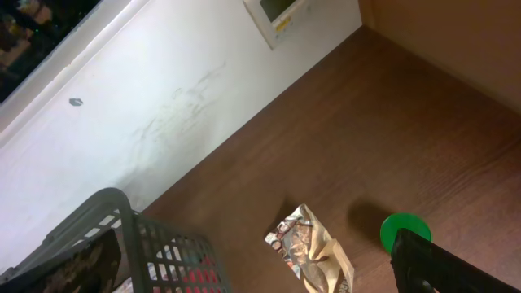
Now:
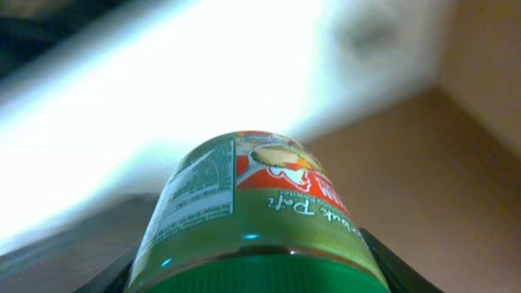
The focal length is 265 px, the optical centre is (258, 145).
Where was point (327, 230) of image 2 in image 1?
moved
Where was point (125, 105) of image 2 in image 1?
[67, 121]
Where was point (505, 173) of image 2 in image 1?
[437, 87]
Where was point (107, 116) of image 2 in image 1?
[54, 136]
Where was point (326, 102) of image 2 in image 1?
[261, 69]
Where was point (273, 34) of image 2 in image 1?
[178, 17]
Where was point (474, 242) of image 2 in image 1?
[419, 157]
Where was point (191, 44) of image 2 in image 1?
[103, 47]
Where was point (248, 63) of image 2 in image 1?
[166, 51]
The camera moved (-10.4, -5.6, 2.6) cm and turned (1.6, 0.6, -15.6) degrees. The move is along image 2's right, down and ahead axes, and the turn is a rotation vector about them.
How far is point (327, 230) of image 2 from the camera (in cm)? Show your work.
Same point in image 1: it moved, so can't triangulate
Depth ≈ 6.1 cm
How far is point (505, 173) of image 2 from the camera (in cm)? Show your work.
Same point in image 1: (437, 87)
Lens distortion: small
With the camera's turn undone = (437, 87) rotated by (-1.6, -0.6, 15.6) degrees = (440, 144)
Disparity in x = 440 − 505 = -65 px
Pixels from centre = 440 − 258 = 182 px
Depth = (focal length × move right − pixels from centre × move ahead) / disparity = (265 × (-10.4) − 182 × 2.6) / (-65) = (-2756 − 473.2) / (-65) = -3229.2 / (-65) = 49.7 cm
